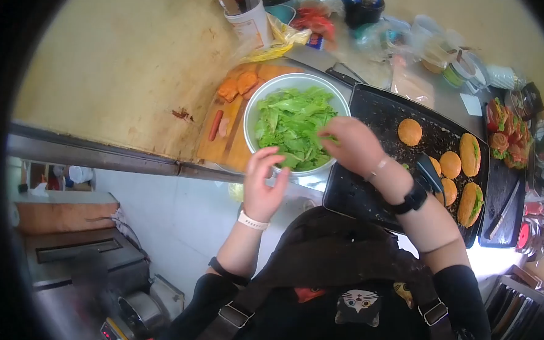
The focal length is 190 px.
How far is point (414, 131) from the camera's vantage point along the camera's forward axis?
0.419m

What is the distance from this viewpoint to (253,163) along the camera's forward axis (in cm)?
33.1

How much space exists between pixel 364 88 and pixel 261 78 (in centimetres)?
33.6

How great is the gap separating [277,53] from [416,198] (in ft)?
2.035

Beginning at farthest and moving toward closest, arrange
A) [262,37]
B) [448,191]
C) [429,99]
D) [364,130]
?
[262,37], [429,99], [448,191], [364,130]

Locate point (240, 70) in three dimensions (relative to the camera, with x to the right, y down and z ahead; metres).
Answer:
(-0.120, -0.353, 0.605)

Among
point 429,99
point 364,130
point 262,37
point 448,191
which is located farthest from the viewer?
point 262,37

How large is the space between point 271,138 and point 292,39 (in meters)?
0.429

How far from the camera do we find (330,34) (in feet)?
1.716

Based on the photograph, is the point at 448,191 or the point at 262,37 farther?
the point at 262,37

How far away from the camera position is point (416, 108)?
1.511 feet

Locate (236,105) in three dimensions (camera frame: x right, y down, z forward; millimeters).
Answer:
(-121, -216, 602)

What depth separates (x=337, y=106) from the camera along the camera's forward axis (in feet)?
1.400

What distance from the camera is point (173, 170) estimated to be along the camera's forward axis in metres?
0.546

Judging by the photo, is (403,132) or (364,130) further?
(403,132)

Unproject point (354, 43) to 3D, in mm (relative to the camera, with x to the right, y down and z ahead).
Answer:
(278, -464, 521)

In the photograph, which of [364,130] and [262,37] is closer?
[364,130]

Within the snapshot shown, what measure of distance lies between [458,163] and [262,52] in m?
0.757

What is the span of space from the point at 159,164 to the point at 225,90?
1.055ft

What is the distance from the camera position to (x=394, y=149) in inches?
18.58

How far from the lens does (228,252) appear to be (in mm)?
338

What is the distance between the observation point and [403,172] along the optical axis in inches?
9.69

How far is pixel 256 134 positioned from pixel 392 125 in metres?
0.406
